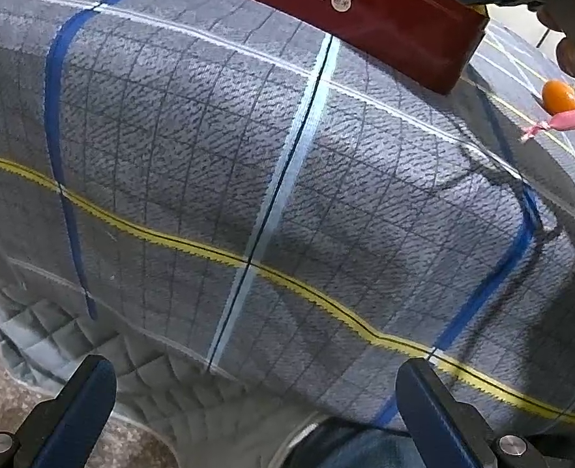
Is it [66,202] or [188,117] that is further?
[66,202]

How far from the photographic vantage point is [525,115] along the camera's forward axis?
25.3cm

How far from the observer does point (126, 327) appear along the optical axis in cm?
27.4

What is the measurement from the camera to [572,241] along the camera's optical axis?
158 mm

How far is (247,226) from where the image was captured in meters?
0.169

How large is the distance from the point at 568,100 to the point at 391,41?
0.724ft

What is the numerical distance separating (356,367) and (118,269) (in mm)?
144

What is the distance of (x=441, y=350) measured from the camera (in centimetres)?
18.7

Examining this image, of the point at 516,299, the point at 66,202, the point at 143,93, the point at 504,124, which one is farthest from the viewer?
the point at 504,124

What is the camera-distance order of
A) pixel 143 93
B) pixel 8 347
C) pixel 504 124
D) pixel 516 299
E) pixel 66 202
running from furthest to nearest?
pixel 8 347 > pixel 504 124 > pixel 66 202 > pixel 516 299 > pixel 143 93

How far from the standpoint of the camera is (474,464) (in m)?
0.064

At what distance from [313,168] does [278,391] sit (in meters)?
0.156

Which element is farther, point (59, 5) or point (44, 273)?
point (44, 273)

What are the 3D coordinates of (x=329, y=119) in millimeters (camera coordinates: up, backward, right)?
(42, -144, 16)

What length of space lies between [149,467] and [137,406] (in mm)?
115

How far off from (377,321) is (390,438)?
88 mm

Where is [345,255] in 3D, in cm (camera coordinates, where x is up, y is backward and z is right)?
(-0.9, -16.8, 2.5)

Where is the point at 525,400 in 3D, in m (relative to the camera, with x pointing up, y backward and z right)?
(-0.092, -0.186, 0.138)

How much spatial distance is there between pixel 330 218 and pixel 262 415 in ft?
0.720

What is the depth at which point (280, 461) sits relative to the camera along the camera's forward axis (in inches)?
9.75

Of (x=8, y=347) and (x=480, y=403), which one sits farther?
(x=8, y=347)

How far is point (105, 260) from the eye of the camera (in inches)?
8.51

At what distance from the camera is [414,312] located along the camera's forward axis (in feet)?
0.578
